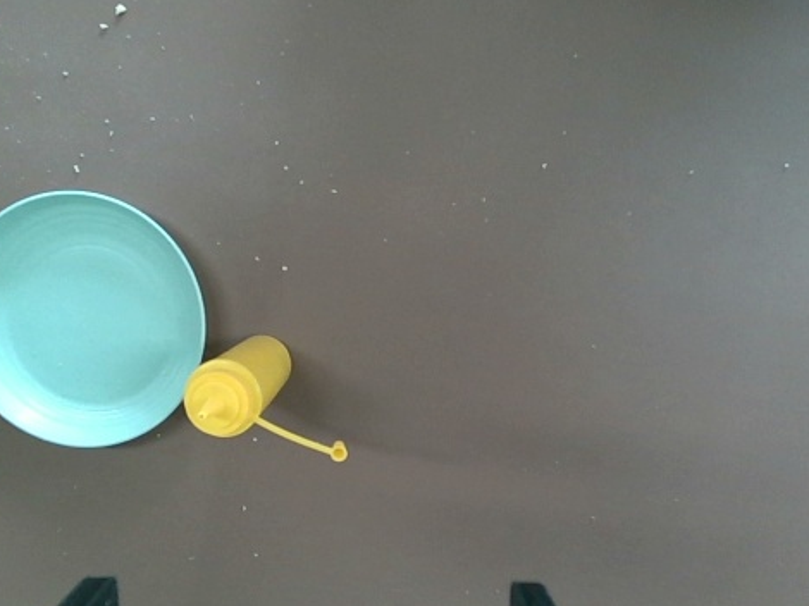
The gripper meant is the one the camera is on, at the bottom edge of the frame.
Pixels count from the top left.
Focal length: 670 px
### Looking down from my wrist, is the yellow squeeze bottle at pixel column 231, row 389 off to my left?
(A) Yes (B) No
A

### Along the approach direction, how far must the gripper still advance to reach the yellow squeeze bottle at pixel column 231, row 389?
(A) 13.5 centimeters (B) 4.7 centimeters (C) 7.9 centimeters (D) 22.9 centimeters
D

